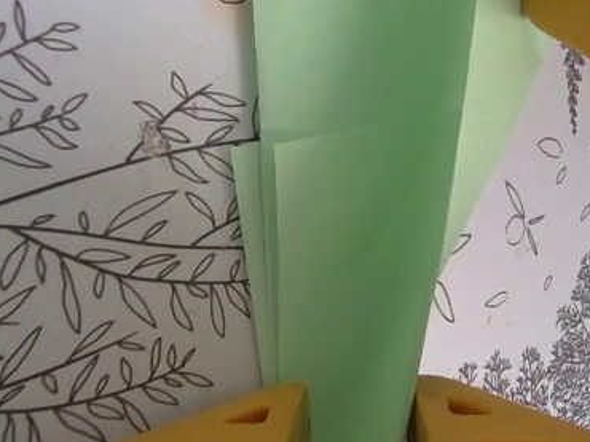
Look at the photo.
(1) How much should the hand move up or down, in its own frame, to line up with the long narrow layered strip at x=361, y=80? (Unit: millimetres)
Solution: Up: 45 millimetres.
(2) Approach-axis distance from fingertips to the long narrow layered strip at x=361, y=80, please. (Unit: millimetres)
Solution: About 17 millimetres.
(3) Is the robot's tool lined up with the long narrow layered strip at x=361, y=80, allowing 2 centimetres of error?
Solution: No
